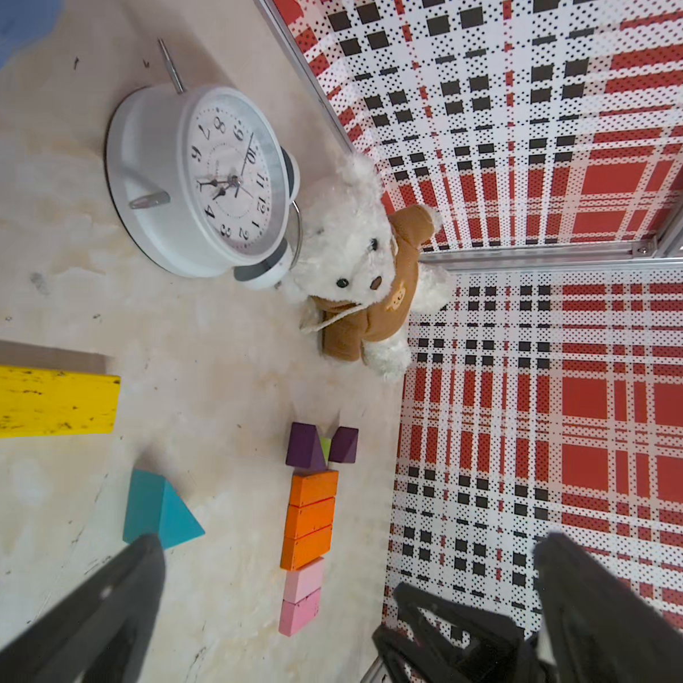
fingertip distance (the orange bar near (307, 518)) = 34 centimeters
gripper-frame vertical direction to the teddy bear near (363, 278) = Down
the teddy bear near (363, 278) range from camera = 36 centimeters
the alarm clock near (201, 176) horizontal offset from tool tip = 9 centimeters to the left
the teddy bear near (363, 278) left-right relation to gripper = Right
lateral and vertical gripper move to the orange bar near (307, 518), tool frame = 4 centimeters to the left, 26 centimeters down
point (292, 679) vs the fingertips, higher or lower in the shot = Lower
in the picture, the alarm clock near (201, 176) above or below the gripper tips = Above
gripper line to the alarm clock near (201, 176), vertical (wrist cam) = 7 centimeters up
